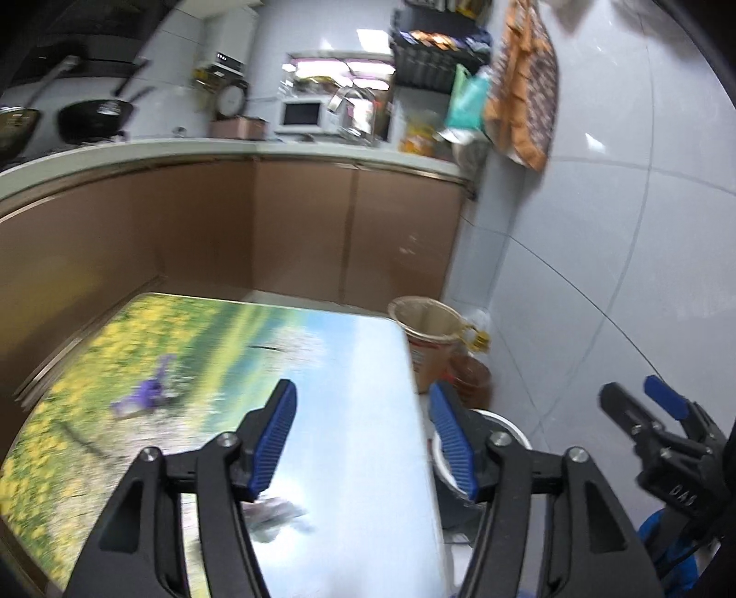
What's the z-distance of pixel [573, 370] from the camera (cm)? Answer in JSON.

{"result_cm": 46.6}

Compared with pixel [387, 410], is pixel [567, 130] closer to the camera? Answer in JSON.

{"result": false}

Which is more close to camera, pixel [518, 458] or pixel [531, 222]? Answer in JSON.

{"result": "pixel [518, 458]"}

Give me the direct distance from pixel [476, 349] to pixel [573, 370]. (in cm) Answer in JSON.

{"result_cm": 32.4}

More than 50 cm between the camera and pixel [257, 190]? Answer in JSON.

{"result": true}

